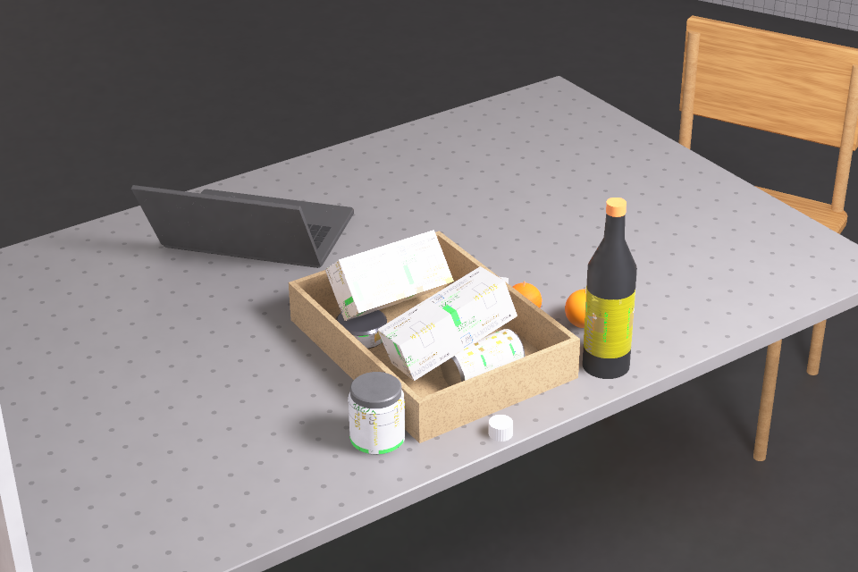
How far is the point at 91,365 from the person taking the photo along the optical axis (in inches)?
99.25

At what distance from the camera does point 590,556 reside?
3280 millimetres

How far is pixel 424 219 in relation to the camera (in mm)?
2905

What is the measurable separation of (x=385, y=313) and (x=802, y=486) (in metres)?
1.289

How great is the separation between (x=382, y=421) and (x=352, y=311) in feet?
0.941

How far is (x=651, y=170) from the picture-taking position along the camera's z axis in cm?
305.8

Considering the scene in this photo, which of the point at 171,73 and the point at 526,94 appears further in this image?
the point at 171,73

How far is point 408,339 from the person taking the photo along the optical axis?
2.364 m

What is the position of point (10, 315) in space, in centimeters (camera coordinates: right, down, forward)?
(-71.0, 5.1, 264.4)

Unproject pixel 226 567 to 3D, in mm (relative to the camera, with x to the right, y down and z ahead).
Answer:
(-275, 383, 2118)

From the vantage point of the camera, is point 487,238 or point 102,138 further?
point 102,138

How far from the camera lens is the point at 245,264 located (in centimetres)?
277.5

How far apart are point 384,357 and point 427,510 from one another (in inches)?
37.82

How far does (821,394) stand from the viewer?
3.750 m

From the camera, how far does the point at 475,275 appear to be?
2.456 meters

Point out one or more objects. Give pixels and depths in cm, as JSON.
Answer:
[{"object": "jar", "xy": [376, 413], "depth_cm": 227.2}, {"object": "cap", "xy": [500, 427], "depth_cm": 233.6}]

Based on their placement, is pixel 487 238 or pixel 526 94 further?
pixel 526 94

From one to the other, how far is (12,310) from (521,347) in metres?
0.880
